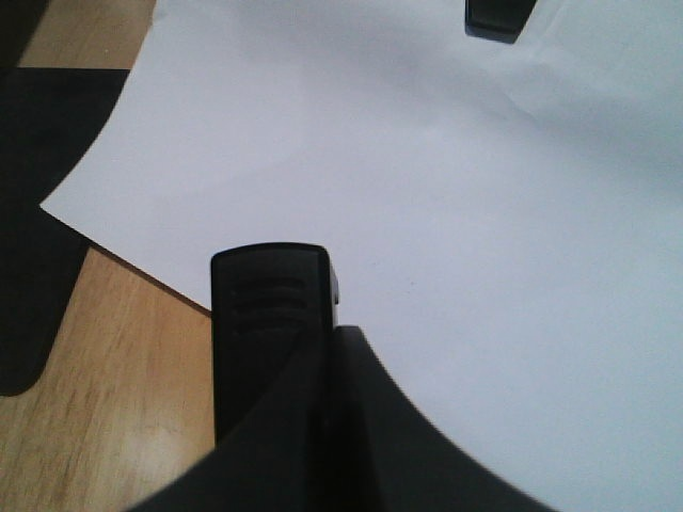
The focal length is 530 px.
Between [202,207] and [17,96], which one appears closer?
[202,207]

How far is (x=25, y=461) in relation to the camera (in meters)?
0.21

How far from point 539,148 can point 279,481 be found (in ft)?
0.72

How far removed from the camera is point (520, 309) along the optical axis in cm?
21.1

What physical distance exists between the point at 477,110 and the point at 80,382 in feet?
0.71

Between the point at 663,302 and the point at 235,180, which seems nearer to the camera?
the point at 663,302

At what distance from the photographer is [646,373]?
0.635ft

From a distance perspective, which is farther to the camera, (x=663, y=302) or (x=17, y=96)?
(x=17, y=96)

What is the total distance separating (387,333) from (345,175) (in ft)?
0.26

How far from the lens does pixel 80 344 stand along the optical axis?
0.22m

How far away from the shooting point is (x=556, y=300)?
0.21 meters

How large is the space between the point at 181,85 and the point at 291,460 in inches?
9.87

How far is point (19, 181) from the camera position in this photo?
0.851 feet

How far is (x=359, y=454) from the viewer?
70 millimetres

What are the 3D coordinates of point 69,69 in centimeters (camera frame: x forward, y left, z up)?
(29.1, 14.3, 9.0)

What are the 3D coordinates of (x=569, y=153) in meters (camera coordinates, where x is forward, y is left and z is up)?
(0.241, -0.108, 0.037)

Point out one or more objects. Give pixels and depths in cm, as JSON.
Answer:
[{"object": "paper", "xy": [427, 160], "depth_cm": 25.0}]

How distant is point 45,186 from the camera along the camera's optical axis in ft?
0.85
